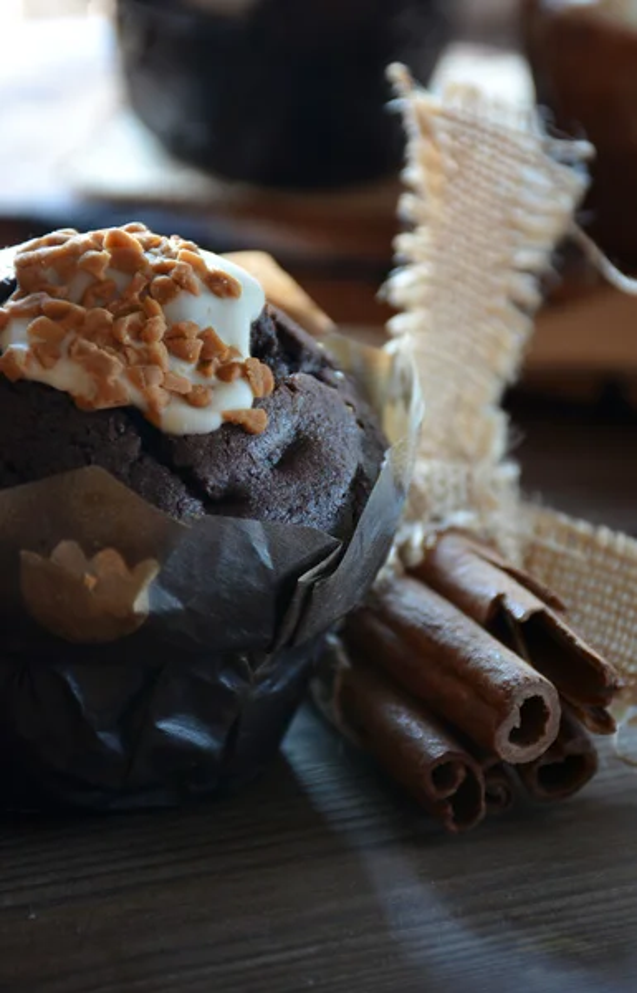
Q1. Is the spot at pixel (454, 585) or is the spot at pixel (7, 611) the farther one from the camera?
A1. the spot at pixel (454, 585)

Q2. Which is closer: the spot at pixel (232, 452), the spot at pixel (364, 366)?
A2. the spot at pixel (232, 452)

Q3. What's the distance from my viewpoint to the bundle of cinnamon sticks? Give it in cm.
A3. about 37.4 cm

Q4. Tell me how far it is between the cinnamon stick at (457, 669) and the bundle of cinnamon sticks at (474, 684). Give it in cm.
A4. about 0.6 cm

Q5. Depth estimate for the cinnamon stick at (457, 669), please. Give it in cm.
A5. about 37.9 cm

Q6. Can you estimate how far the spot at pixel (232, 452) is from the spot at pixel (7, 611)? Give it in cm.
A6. about 4.6 cm

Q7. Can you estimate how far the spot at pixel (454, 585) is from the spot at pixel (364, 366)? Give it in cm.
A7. about 4.9 cm

